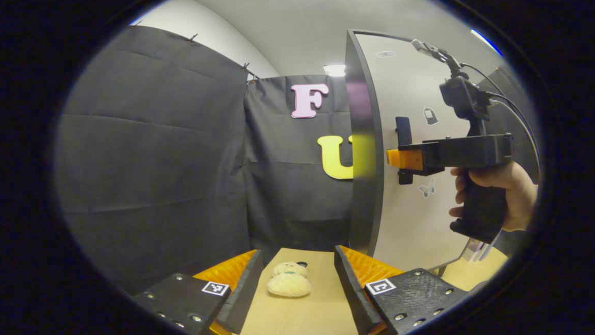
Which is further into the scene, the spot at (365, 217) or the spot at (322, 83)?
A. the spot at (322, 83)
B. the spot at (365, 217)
A
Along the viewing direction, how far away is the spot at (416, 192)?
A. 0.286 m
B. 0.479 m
A
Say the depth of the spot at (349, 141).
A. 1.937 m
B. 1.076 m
B
